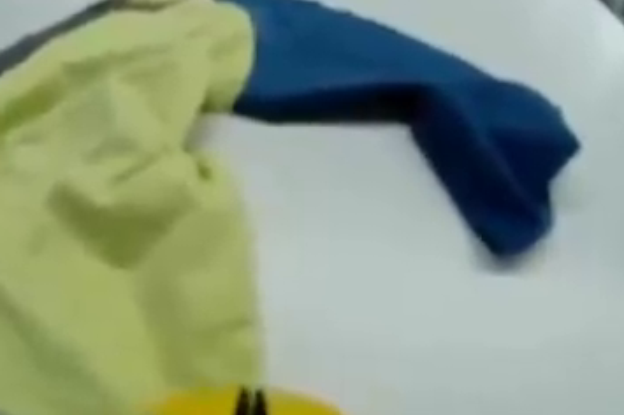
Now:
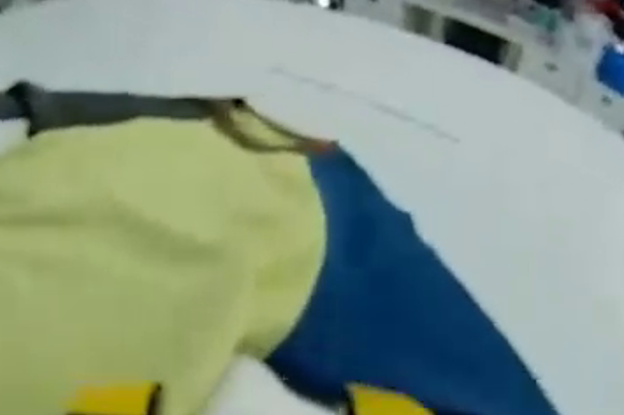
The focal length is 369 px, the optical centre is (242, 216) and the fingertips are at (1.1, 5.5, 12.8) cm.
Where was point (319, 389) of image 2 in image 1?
[293, 115]
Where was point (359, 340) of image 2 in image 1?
[311, 72]
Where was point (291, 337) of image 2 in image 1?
[248, 90]
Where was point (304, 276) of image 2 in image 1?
[243, 52]
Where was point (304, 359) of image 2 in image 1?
[269, 97]
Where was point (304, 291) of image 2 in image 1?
[247, 59]
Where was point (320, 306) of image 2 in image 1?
[265, 65]
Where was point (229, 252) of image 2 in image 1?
[176, 59]
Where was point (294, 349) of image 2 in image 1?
[256, 94]
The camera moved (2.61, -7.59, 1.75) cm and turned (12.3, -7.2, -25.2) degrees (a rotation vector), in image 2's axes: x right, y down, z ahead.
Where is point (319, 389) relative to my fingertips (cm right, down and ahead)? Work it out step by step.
In image 1: (293, 115)
Lens distortion: too large to triangulate
Depth by eye: about 16.8 cm
Right of the camera: about 3.8 cm
Down from the camera: about 8.7 cm
From the fingertips = (right, down, depth) - fingertips = (3.8, 8.7, 16.8) - (1.1, 5.5, 12.8) = (2.7, 3.2, 4.0) cm
Between the fingers? no
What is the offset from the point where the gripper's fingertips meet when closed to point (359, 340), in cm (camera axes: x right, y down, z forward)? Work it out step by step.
In image 1: (311, 72)
Lens distortion: too large to triangulate
Depth by eye: about 18.4 cm
Right of the camera: about 6.3 cm
Down from the camera: about 6.7 cm
From the fingertips = (right, down, depth) - fingertips = (6.3, 6.7, 18.4) - (1.1, 5.5, 12.8) = (5.2, 1.2, 5.6) cm
Between the fingers? no
